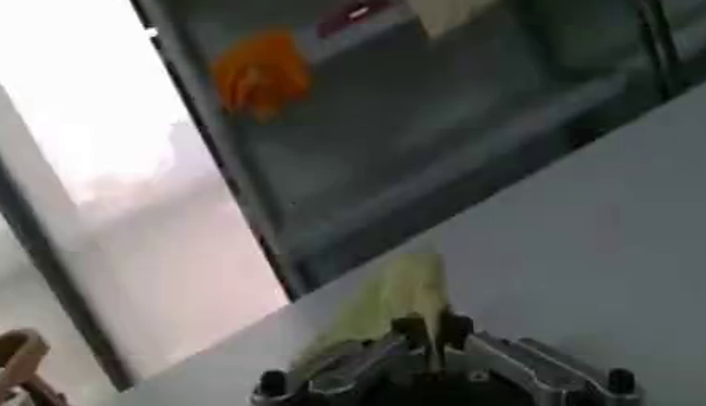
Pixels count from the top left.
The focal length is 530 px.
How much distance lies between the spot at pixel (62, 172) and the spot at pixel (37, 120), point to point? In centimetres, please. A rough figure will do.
17

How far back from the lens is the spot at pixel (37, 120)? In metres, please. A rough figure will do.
1.64

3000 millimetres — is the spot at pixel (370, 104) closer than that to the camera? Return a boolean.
True

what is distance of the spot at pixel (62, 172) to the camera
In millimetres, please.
1670

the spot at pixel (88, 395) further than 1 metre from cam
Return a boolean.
True

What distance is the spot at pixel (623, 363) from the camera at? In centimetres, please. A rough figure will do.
28

